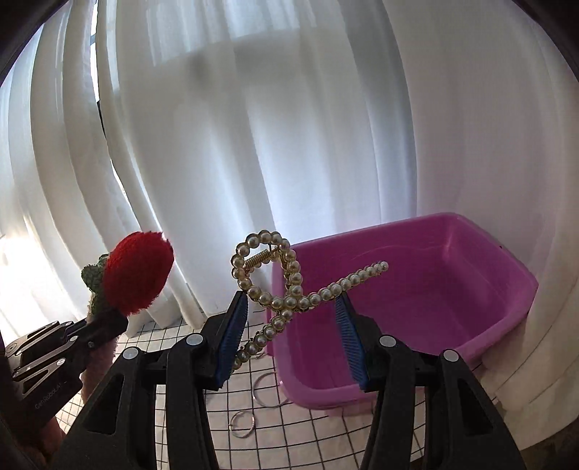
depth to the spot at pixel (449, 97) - 216 mm
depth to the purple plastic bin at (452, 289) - 356 mm
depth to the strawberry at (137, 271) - 115 mm
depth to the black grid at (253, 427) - 261 mm
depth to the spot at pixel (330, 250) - 356 mm
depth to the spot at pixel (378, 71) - 291 mm
